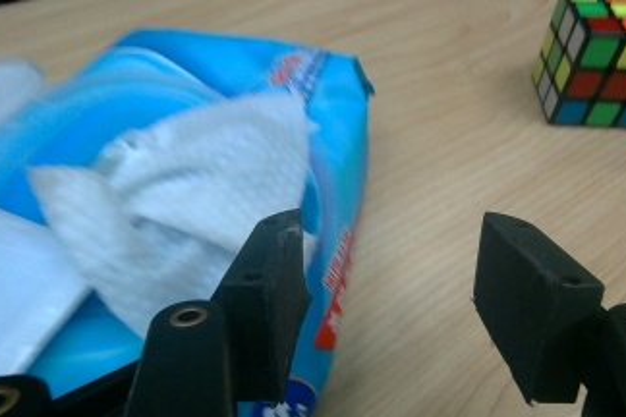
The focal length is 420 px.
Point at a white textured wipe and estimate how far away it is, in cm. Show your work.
Position in the image: (153, 217)
Edges: (73, 258), (307, 167)
Apparent size = √((307 - 73)² + (258 - 167)²) = 251 px
Real size ≈ 7.1 cm
Distance from the camera = focal length × real size / apparent size = 420 × 7.1 / 251 = 11.9 cm
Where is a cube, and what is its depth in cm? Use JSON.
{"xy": [619, 43], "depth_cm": 21.0}
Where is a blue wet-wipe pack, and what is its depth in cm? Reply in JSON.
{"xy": [167, 72], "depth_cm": 17.2}
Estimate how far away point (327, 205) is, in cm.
14.4
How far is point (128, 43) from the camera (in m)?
0.183
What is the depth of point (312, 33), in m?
0.322
